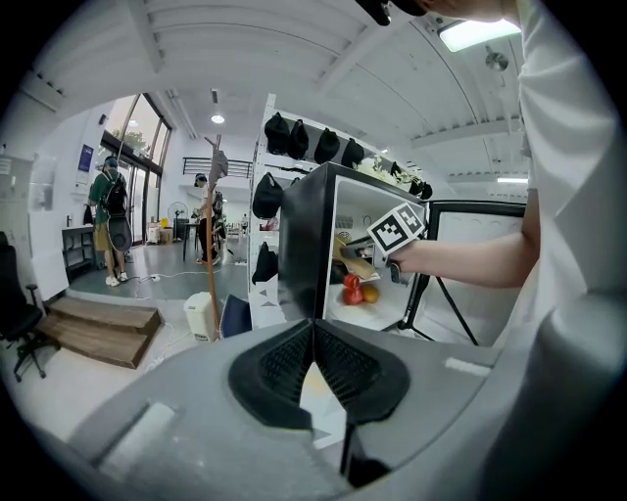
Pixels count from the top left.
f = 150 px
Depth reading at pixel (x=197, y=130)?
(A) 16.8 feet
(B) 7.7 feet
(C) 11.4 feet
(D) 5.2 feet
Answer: (C) 11.4 feet
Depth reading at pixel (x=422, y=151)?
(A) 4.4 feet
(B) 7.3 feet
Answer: (B) 7.3 feet
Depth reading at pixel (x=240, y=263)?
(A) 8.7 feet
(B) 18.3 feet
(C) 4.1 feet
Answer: (A) 8.7 feet
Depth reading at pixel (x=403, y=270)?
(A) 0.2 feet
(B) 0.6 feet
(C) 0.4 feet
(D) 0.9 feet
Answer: (D) 0.9 feet
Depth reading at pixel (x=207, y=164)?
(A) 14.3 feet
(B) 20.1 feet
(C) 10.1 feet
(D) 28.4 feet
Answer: (A) 14.3 feet
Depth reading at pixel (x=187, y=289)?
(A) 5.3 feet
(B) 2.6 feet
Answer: (A) 5.3 feet
